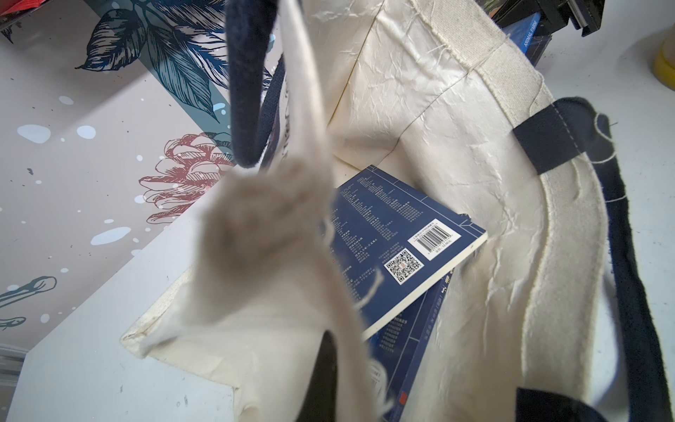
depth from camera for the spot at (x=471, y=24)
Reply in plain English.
The spot at (x=471, y=24) is at a depth of 17.2cm.
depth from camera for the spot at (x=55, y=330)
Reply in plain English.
The spot at (x=55, y=330) is at a depth of 45.6cm.
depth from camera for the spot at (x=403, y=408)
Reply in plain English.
The spot at (x=403, y=408) is at a depth of 15.2cm.
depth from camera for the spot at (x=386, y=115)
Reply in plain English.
The spot at (x=386, y=115) is at a depth of 24.4cm.
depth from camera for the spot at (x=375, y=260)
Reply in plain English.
The spot at (x=375, y=260) is at a depth of 20.3cm.
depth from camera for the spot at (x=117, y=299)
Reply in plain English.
The spot at (x=117, y=299) is at a depth of 43.7cm.
